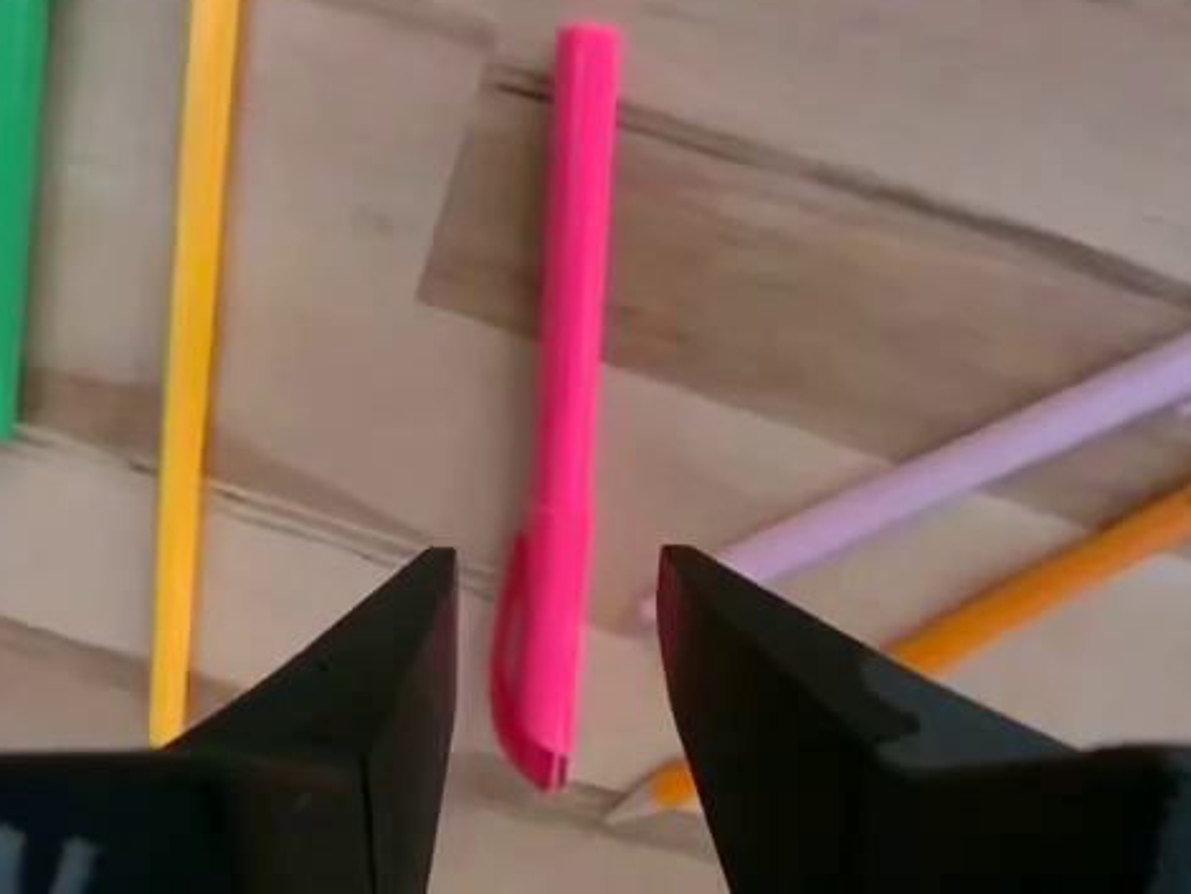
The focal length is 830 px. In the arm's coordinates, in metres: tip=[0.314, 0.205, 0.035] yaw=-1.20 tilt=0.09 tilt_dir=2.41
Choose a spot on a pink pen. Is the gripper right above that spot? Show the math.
Pink pen: at (543, 586)
Going straight down, the gripper lands at: (567, 463)
Gap right in the picture: about -0.003 m
Gap up in the picture: about -0.025 m
Picture right, in the arm's axes = (cos(yaw), sin(yaw)) = (cos(-1.20), sin(-1.20)) = (0.362, -0.932)
Picture up, in the arm's axes = (-sin(yaw), cos(yaw)) = (0.932, 0.362)
Move = gap right * picture right + gap up * picture up = -0.003 * (0.362, -0.932) + (-0.025) * (0.932, 0.362) = (-0.024, -0.006) m
Goal = tip + move = (0.314, 0.205) + (-0.024, -0.006) = (0.290, 0.199) m
Length of the move = sqrt((-0.024)^2 + (-0.006)^2) = 0.025 m
Lined up (within 0.02 m)? 0.025 >= 0.02, so no
